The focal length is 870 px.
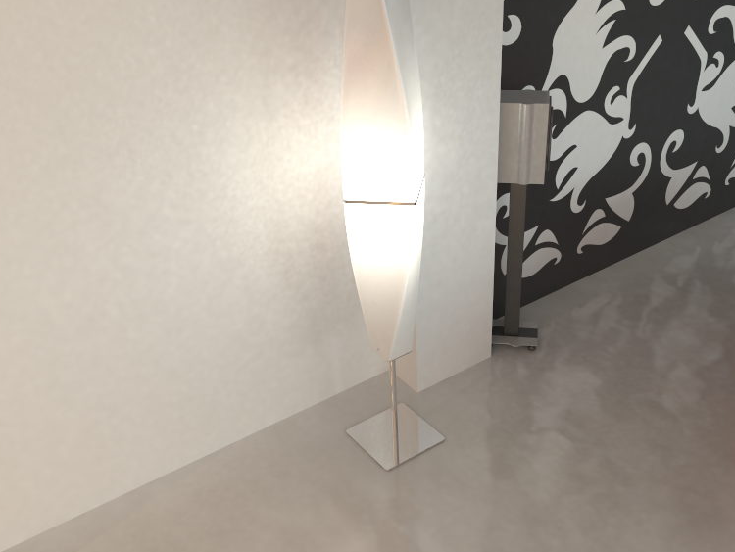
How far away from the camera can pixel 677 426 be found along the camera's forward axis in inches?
130

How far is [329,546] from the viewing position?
9.45ft

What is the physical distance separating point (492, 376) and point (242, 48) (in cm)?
171

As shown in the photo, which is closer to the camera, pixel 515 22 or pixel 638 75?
pixel 515 22

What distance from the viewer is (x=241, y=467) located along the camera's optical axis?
10.6 ft

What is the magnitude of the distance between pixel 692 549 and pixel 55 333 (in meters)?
2.15

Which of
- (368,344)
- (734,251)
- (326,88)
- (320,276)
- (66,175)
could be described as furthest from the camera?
(734,251)

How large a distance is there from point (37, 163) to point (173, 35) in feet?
1.76

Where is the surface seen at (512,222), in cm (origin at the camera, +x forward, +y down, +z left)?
(351, -22, -58)

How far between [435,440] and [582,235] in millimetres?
1382

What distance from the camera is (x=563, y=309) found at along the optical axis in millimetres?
4025

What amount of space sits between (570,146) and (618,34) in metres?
0.50

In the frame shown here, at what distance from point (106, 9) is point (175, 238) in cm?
75

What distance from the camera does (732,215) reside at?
15.5 ft

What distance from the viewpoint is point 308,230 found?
3.14m

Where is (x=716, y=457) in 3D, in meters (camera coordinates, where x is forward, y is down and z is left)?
(3.15, 0.66, -1.28)

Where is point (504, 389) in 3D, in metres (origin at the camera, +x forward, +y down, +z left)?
(3.54, 0.47, -0.56)

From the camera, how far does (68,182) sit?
2554 mm

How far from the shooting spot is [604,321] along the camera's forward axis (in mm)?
3929

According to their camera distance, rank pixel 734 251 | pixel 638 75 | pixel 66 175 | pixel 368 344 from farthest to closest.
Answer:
1. pixel 734 251
2. pixel 638 75
3. pixel 368 344
4. pixel 66 175

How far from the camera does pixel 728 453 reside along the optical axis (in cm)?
316

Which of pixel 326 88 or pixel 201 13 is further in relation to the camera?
pixel 326 88

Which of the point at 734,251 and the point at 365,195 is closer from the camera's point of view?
the point at 365,195
